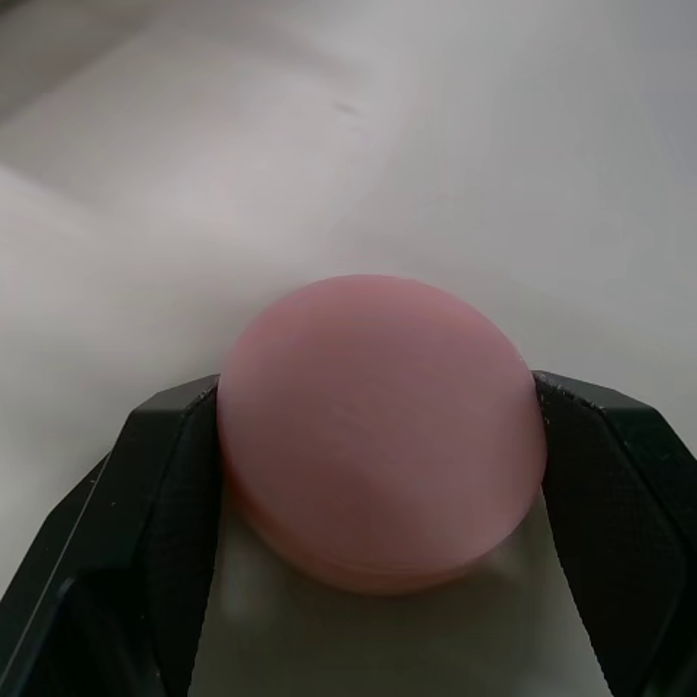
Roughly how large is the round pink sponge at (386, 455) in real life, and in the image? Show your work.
Physical size ≈ 4.9 cm
Opposite edges: (349, 276), (414, 589)
Size in pixels = √((414 − 349)² + (589 − 276)²) = 320 px
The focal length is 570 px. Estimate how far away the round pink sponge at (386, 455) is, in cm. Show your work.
Distance = focal length × physical size / size in pixels = 570 × 4.9 / 320 = 8.7 cm
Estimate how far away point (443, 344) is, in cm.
8.9
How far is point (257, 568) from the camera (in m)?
0.091
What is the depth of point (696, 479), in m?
0.062
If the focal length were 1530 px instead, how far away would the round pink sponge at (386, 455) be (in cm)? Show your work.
Distance = focal length × physical size / size in pixels = 1530 × 4.9 / 320 = 23.4 cm
